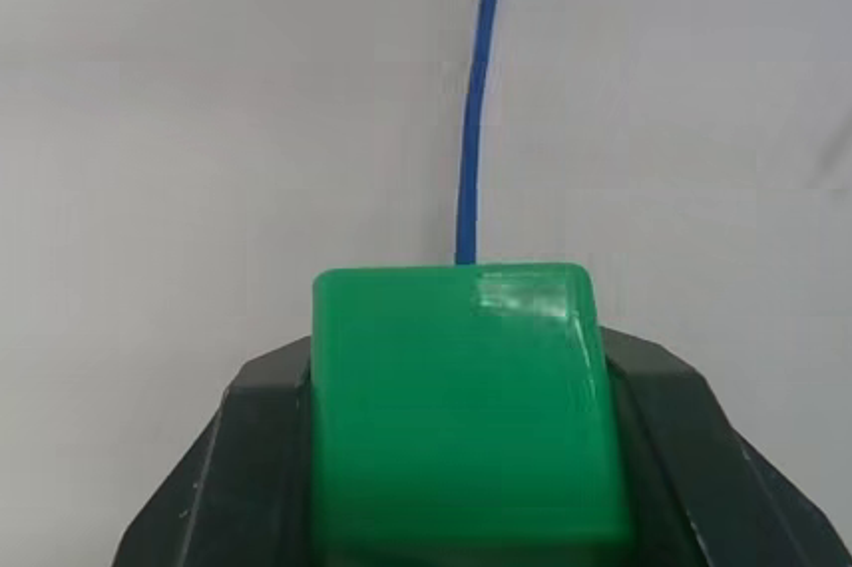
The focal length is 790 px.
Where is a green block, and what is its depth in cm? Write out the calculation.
Pixel: (464, 438)
Endpoints: (315, 441), (616, 441)
Size in pixels = 616 - 315 = 301 px
Real size ≈ 2.7 cm
Distance = focal length * real size / size in pixels = 790 * 2.7 / 301 = 7.1 cm
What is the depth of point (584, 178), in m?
0.118
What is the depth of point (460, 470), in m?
0.068
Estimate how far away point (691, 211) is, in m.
0.116
